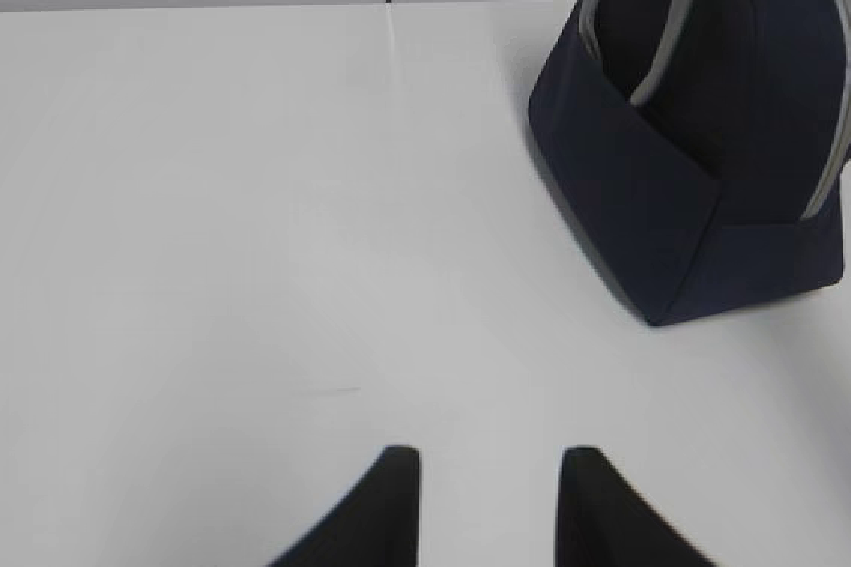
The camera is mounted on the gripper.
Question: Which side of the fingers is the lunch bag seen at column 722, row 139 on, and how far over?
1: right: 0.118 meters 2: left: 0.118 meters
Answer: 1

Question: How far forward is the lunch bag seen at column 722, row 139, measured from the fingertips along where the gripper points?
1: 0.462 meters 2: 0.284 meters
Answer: 2

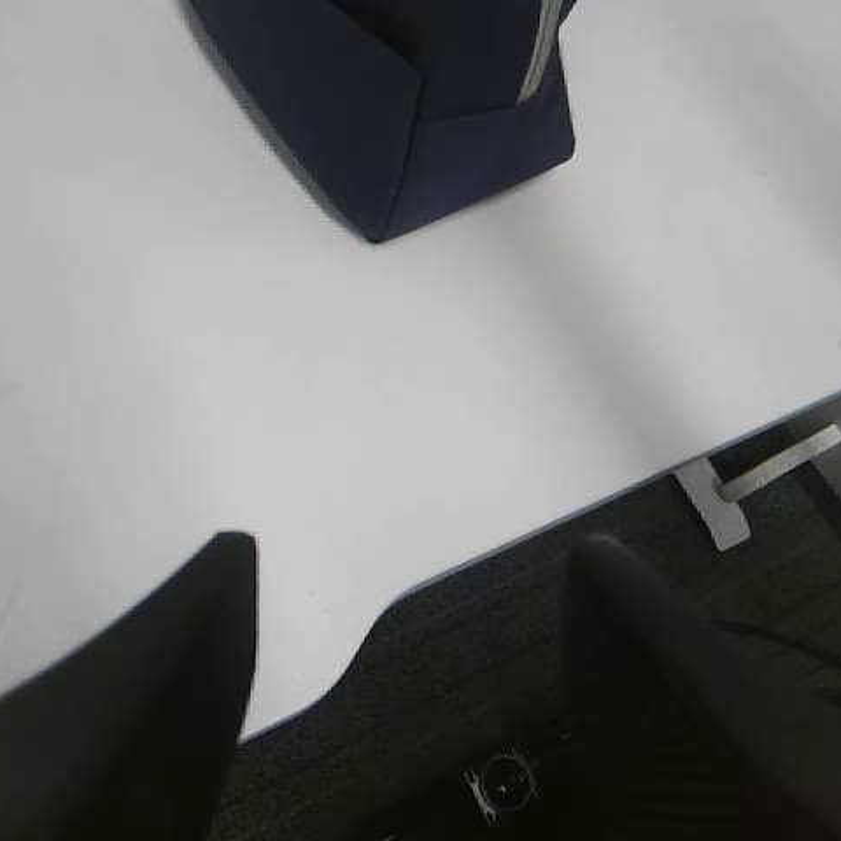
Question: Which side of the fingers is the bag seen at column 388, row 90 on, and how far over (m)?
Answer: left: 0.011 meters

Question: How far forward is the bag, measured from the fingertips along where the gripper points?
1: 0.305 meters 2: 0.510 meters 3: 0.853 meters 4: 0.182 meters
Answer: 1

